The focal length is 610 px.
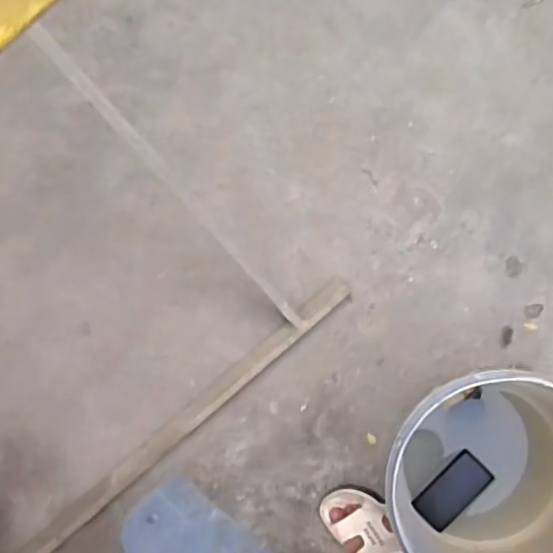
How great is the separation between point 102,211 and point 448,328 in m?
0.695

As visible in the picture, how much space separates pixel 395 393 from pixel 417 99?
0.554 meters

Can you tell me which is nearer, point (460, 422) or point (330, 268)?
point (460, 422)

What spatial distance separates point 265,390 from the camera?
3.722 feet

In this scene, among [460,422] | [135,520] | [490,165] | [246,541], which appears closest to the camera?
[135,520]

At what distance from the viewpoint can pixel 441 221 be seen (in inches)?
44.16

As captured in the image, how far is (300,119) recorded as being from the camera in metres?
1.196

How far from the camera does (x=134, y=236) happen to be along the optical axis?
120.3 centimetres

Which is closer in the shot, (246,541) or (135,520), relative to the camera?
(135,520)

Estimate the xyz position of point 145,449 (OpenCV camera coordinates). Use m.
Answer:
(-0.247, 0.329, 1.153)

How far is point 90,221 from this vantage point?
1209 mm

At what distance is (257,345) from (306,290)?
140 millimetres

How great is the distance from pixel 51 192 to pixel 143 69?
0.998 ft

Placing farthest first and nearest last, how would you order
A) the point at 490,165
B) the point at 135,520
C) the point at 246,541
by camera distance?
the point at 490,165 > the point at 246,541 > the point at 135,520

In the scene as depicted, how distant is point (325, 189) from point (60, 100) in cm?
58.9

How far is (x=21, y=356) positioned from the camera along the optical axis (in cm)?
116.7

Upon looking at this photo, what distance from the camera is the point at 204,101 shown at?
4.068 feet

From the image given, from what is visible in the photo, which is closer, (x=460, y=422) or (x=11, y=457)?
(x=460, y=422)

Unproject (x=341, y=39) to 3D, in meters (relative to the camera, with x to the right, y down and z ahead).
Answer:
(0.129, -0.455, 1.205)

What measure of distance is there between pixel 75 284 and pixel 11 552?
532 mm

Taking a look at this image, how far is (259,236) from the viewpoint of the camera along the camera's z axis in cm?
117.5

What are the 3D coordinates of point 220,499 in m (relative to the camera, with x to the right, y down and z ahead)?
(-0.103, 0.418, 1.119)

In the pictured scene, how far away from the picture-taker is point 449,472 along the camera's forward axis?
96.9 centimetres
